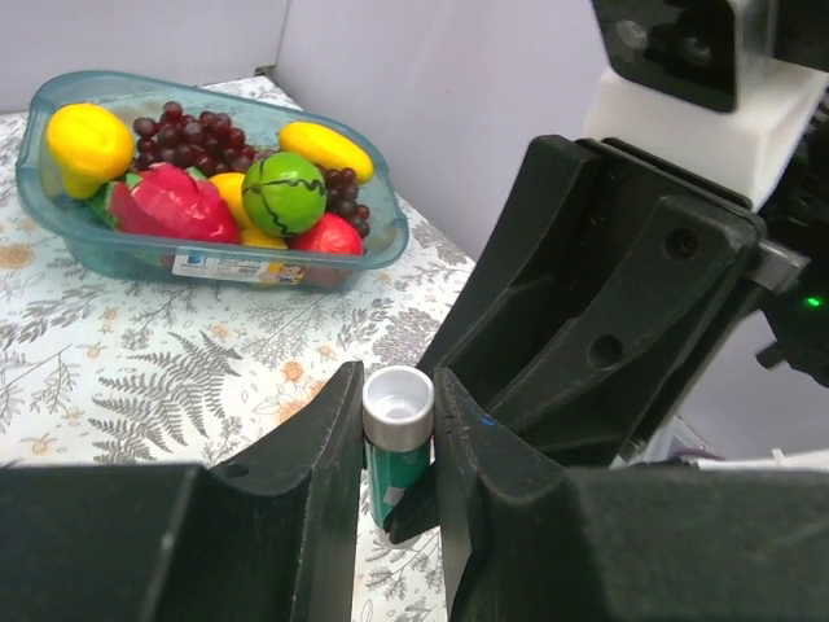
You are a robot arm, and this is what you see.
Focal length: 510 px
How far back from the lens is the glue stick at (397, 404)?
Answer: The range from the camera to the glue stick at (397, 404) is 0.14 metres.
